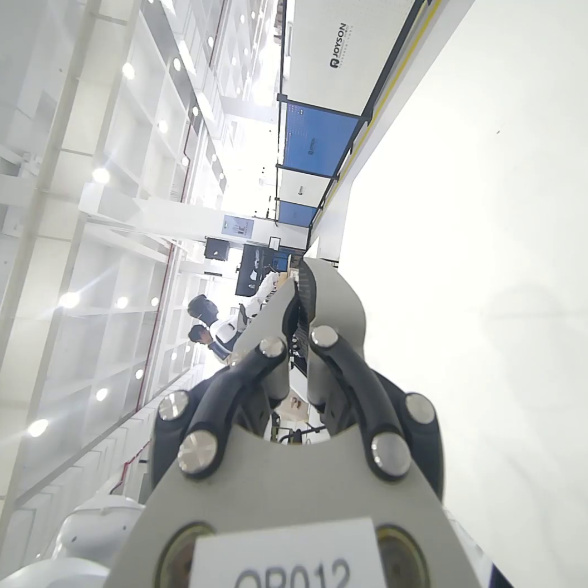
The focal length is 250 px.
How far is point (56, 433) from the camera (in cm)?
340.3
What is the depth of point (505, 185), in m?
0.227
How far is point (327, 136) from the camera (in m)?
2.570
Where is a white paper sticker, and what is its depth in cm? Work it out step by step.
Position in the image: (337, 554)
Edge pixels: (194, 552), (378, 552)
Size in pixels = 378 − 194 = 184 px
True size ≈ 3.3 cm
Depth = focal length × true size / size in pixels = 250 × 3.3 / 184 = 4.5 cm
